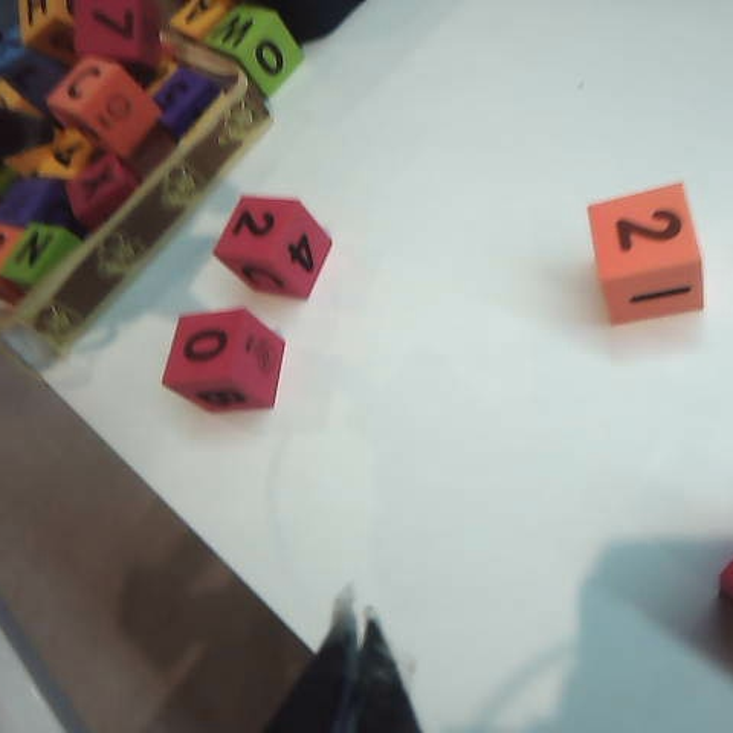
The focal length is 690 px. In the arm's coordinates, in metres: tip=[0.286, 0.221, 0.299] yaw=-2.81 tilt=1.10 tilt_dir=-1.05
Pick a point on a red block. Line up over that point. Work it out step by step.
Red block: pixel (274, 245)
Spot straight below the gripper: (612, 729)
Offset right in the image ≈ -0.178 m
Offset up in the image ≈ 0.275 m
Image right, in the arm's axes = (cos(yaw), sin(yaw)) = (cos(-2.81), sin(-2.81)) = (-0.946, -0.326)
Image up, in the arm's axes = (-sin(yaw), cos(yaw)) = (0.326, -0.946)
Move = offset right × image right + offset up × image up = -0.178 × (-0.946, -0.326) + 0.275 × (0.326, -0.946) = (0.258, -0.202) m
Target = tip + move = (0.286, 0.221) + (0.258, -0.202) = (0.544, 0.019) m
Distance to move = √(0.258² + (-0.202)²) = 0.328 m
Lined up before moving (within 0.02 m)? 0.328 ≥ 0.02, so no
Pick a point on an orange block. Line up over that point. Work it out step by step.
Orange block: pixel (648, 252)
Spot straight below the gripper: (612, 729)
Offset right in the image ≈ 0.049 m
Offset up in the image ≈ 0.213 m
Image right, in the arm's axes = (cos(yaw), sin(yaw)) = (cos(-2.81), sin(-2.81)) = (-0.946, -0.326)
Image up, in the arm's axes = (-sin(yaw), cos(yaw)) = (0.326, -0.946)
Move = offset right × image right + offset up × image up = 0.049 × (-0.946, -0.326) + 0.213 × (0.326, -0.946) = (0.023, -0.217) m
Target = tip + move = (0.286, 0.221) + (0.023, -0.217) = (0.309, 0.004) m
Distance to move = √(0.023² + (-0.217)²) = 0.218 m
Lined up before moving (within 0.02 m)? 0.218 ≥ 0.02, so no
